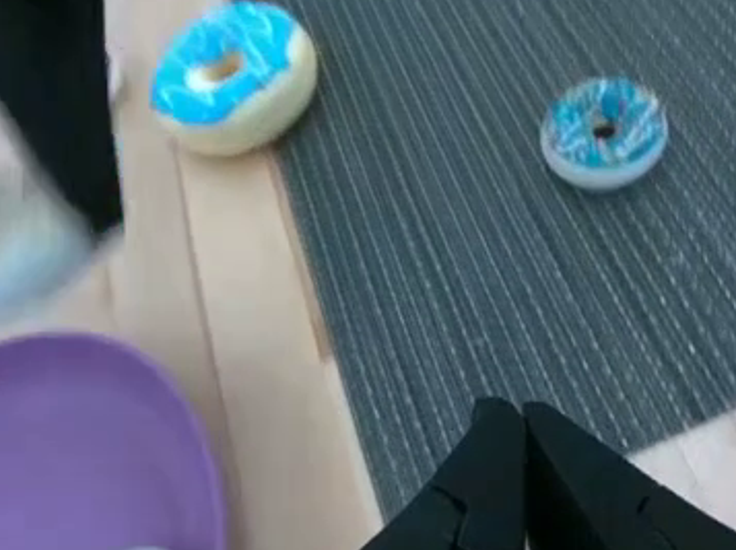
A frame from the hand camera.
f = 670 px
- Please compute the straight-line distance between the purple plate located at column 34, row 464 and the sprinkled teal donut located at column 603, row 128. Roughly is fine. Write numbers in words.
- two hundred sixty-four millimetres
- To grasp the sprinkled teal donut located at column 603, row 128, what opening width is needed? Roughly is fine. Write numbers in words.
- forty-eight millimetres
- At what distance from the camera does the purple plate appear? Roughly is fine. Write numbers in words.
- two hundred sixty-six millimetres
